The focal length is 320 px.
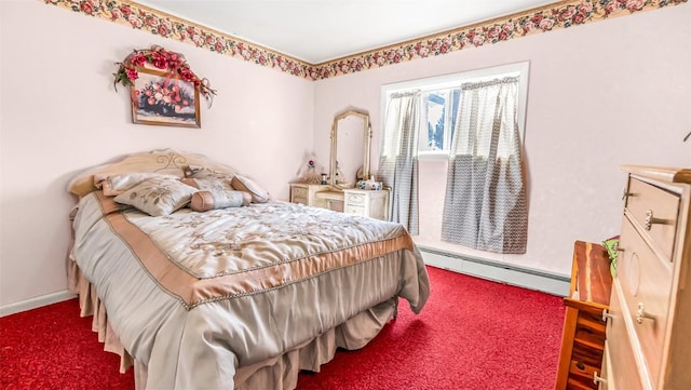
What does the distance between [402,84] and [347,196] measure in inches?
55.3

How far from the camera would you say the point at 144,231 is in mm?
1775

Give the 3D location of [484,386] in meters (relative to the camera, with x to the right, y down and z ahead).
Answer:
(0.70, 0.97, 1.62)

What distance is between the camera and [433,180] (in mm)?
3471

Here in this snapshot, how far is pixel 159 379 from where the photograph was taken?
1.07m

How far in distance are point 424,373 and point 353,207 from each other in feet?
7.23

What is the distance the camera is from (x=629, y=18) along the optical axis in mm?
2352

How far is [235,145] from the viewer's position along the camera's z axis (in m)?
3.60

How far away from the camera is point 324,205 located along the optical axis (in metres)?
4.15

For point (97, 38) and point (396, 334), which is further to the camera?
point (97, 38)

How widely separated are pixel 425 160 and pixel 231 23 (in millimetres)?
2408

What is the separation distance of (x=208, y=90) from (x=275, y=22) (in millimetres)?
965

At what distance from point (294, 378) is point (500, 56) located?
3064mm

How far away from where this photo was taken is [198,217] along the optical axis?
220 centimetres

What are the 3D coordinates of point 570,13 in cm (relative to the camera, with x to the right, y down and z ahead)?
(181, -146, 257)

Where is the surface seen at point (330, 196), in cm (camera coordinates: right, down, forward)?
(-18, 1, 403)

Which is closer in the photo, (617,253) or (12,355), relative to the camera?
(617,253)

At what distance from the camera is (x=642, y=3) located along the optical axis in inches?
90.5

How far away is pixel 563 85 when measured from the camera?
8.68 feet

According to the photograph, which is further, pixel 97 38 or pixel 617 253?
pixel 97 38

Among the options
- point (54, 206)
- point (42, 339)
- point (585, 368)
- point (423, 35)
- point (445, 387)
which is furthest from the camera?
point (423, 35)

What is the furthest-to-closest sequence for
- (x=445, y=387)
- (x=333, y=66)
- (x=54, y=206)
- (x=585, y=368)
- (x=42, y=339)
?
(x=333, y=66), (x=54, y=206), (x=42, y=339), (x=445, y=387), (x=585, y=368)

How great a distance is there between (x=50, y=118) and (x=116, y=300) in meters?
1.81
